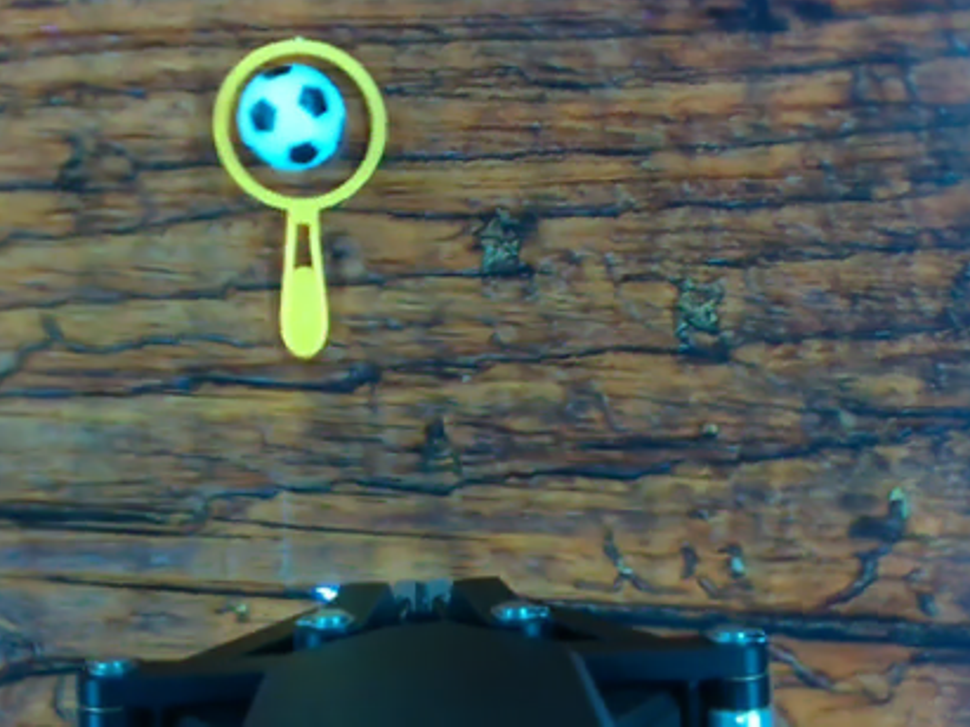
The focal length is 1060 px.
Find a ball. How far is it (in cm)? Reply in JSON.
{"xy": [291, 109], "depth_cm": 35.0}
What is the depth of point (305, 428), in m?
0.39
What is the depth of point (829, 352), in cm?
39.2
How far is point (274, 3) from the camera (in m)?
0.38
